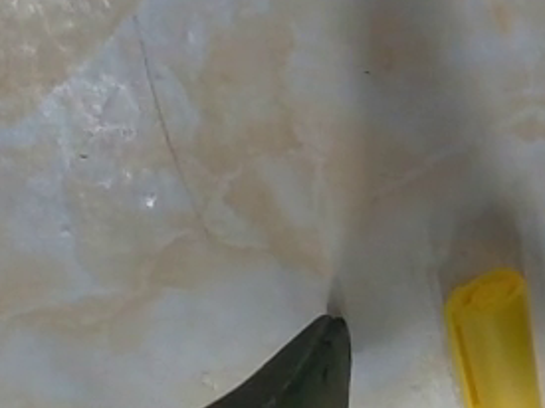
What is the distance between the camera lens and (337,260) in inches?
5.75

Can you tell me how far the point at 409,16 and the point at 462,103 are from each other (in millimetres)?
16

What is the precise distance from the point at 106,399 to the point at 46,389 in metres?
0.01

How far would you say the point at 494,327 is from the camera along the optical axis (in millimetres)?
139

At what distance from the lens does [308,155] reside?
5.39 inches

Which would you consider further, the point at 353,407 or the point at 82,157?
the point at 353,407

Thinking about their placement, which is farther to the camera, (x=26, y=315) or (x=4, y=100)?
(x=26, y=315)

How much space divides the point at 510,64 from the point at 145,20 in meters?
0.05

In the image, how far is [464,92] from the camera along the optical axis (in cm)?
12.8

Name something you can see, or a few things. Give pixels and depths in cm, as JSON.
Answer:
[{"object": "yellow marker cap", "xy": [494, 367], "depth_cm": 14.3}]

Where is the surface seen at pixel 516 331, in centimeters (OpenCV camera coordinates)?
(4.1, 2.2, 14.0)

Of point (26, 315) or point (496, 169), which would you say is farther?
point (26, 315)

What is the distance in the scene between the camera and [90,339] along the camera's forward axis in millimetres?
160

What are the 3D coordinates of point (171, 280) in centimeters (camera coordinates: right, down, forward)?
(-1.6, 1.3, 15.2)

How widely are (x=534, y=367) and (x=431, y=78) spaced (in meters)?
0.06

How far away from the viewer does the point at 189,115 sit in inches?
5.36

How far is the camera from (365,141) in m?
0.13

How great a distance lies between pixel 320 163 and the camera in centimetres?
13.7
